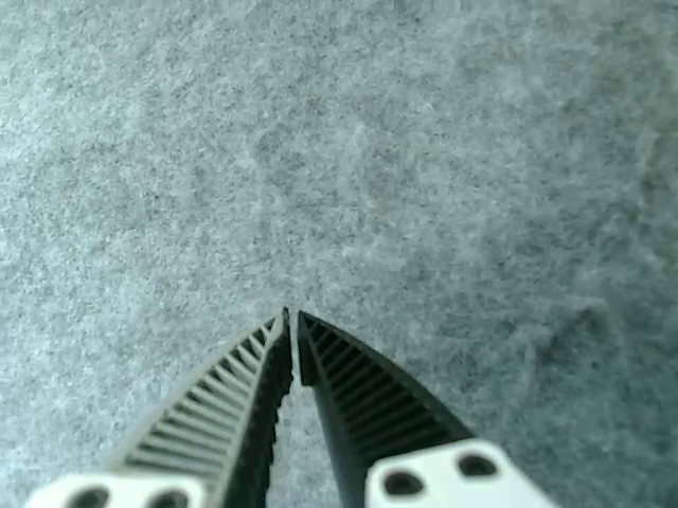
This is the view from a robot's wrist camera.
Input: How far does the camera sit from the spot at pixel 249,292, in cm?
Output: 16.0 centimetres
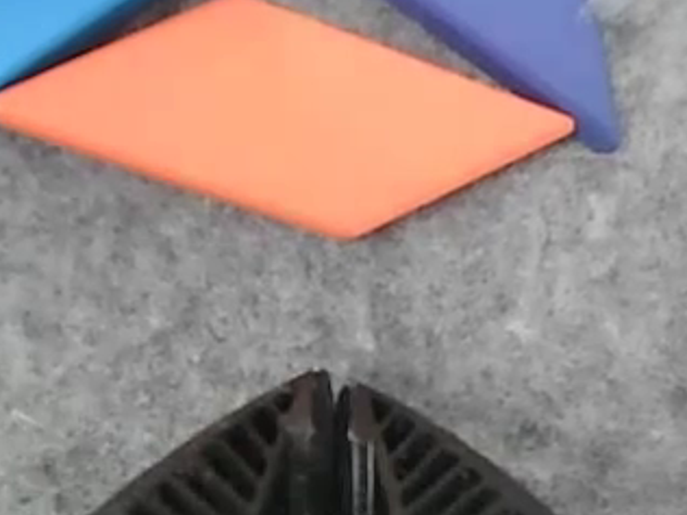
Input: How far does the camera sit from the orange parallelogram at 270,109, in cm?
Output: 12.8 centimetres
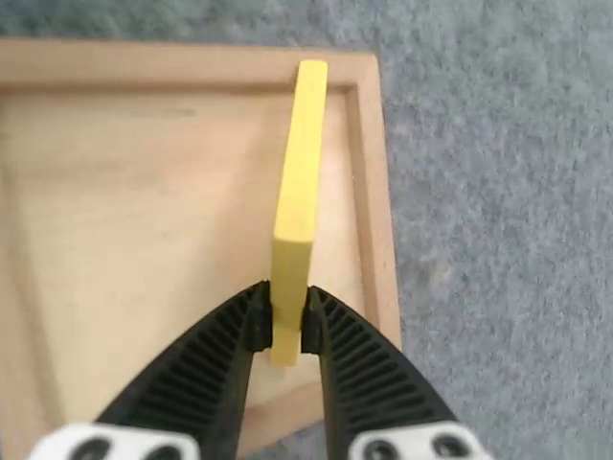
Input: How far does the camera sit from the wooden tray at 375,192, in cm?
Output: 16.9 centimetres
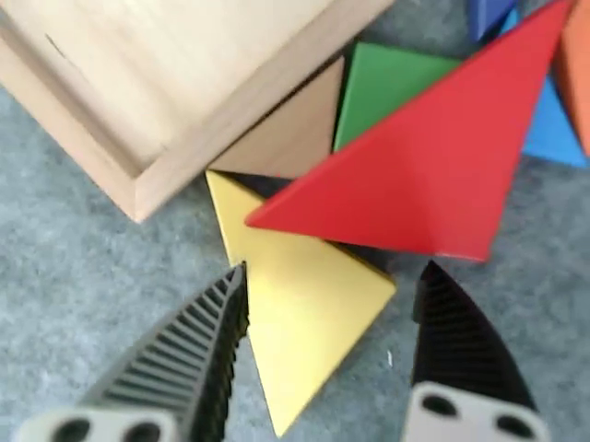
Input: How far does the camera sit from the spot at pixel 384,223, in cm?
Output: 10.9 centimetres
